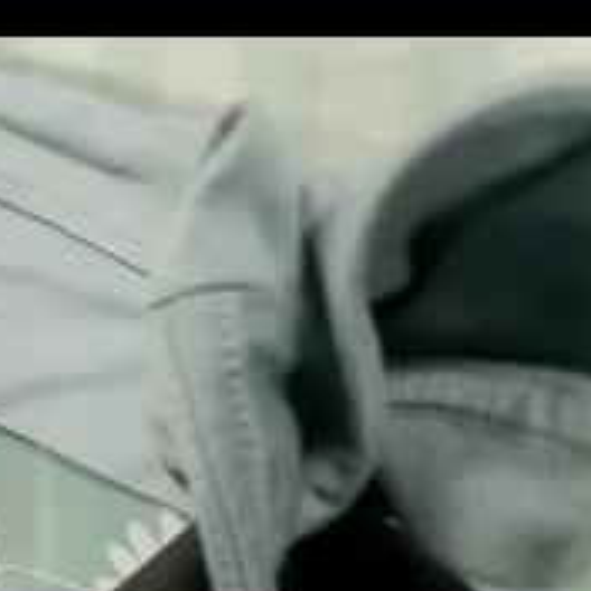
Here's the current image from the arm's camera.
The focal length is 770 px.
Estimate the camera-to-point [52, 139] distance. Around 39.4 cm
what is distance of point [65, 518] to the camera Around 40.3 cm
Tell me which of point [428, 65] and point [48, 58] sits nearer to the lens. Point [428, 65]
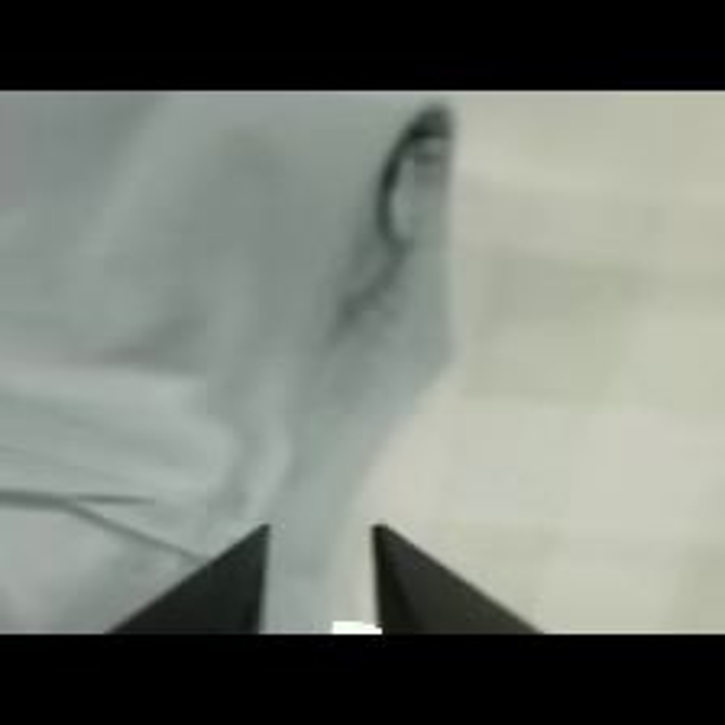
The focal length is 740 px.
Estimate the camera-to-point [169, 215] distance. Around 18.6 cm
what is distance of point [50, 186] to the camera Around 18.2 cm
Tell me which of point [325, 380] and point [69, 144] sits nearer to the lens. Point [69, 144]
